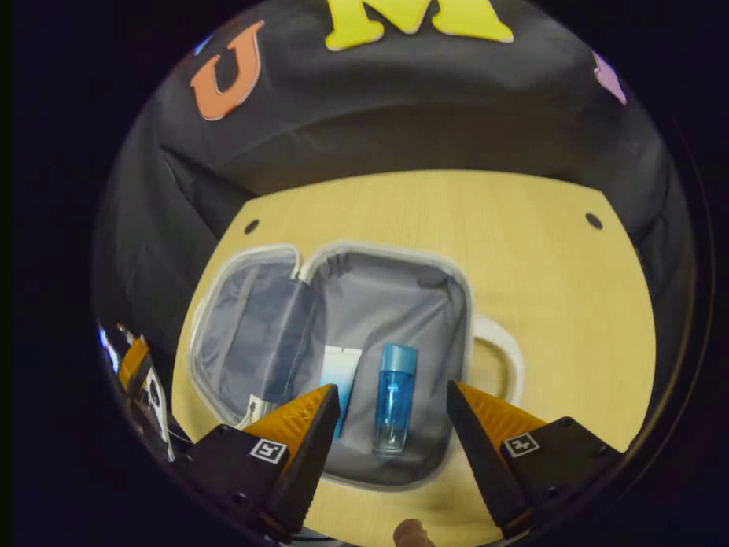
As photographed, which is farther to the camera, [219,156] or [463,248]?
[219,156]

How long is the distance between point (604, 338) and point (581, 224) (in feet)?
0.850

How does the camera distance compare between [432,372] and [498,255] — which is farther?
[498,255]

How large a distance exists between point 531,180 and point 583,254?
233 millimetres

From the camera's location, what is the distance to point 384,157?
55.9 centimetres

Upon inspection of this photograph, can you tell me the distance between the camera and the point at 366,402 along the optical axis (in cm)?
26.9

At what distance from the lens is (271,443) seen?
0.229 feet

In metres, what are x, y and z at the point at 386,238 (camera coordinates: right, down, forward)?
(0.037, -0.069, 0.435)

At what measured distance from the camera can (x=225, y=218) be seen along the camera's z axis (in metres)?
0.716

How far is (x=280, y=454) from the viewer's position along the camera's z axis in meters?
0.064

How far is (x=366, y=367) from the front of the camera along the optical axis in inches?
11.68

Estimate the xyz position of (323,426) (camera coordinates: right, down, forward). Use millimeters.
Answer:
(-21, 81, 102)

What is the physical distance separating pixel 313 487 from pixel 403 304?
0.899 ft

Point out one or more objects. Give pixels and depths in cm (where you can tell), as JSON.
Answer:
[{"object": "wooden table", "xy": [556, 257], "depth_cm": 33.9}, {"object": "clear blue bottle", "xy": [391, 419]}, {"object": "white-and-blue tube", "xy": [344, 366], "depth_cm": 29.9}, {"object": "small white suitcase", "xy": [467, 304]}]

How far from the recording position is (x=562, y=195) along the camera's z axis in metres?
0.416

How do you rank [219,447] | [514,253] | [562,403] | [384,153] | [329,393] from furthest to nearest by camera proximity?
[384,153] > [514,253] > [562,403] > [329,393] > [219,447]

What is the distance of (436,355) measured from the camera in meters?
0.274

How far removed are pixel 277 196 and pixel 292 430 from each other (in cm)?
65.9
